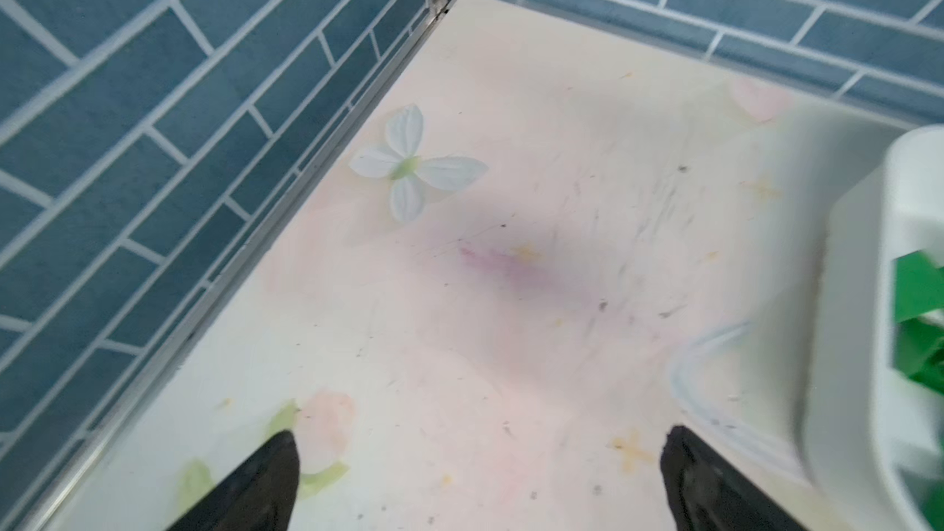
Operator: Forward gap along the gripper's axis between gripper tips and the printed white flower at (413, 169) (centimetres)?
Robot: The fingertips would draw even with the printed white flower at (413, 169) after a forward move of 25.2 centimetres.
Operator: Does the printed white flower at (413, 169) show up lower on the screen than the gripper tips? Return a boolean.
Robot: False.
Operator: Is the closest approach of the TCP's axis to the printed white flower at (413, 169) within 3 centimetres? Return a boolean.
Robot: false
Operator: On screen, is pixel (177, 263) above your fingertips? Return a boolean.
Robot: True.
